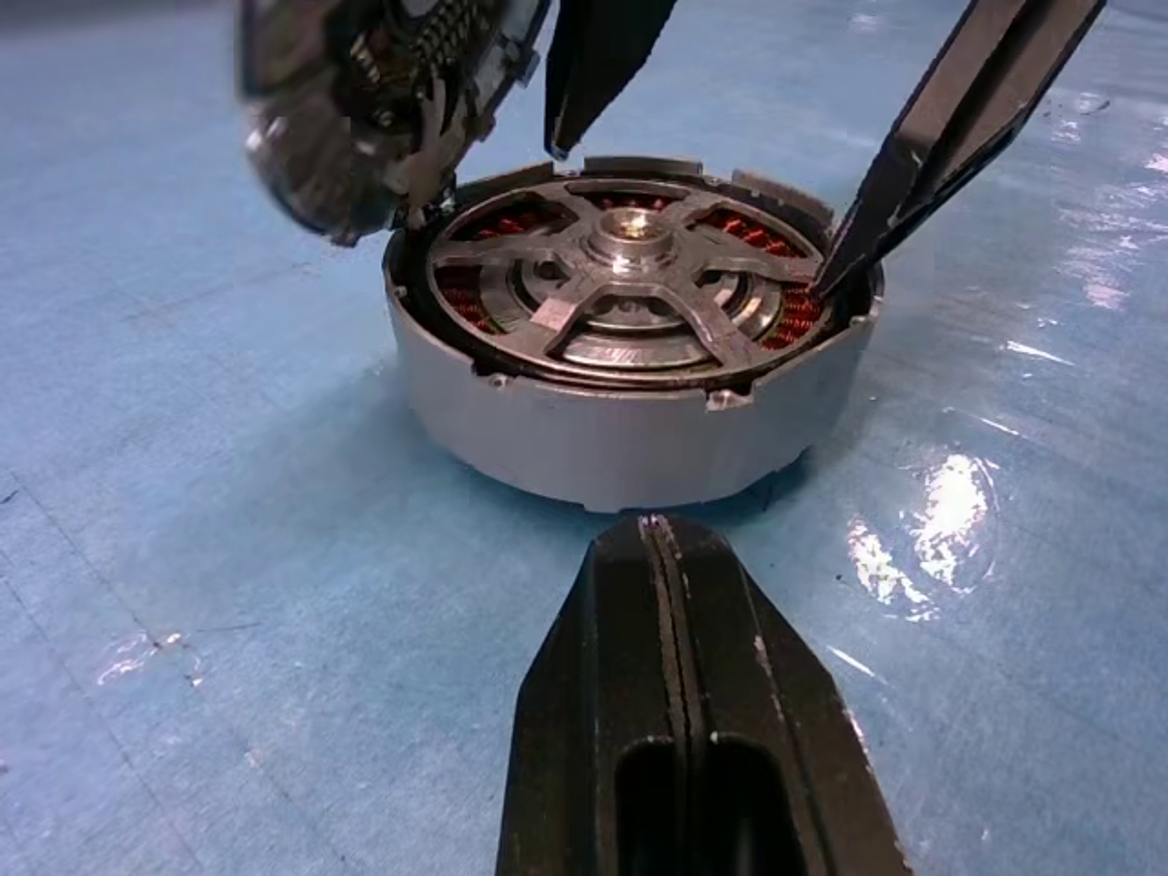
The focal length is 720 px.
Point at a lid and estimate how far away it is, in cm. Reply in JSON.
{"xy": [1008, 46], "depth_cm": 10.3}
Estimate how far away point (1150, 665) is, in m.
0.110
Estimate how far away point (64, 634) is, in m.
0.111
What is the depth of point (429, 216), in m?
0.145
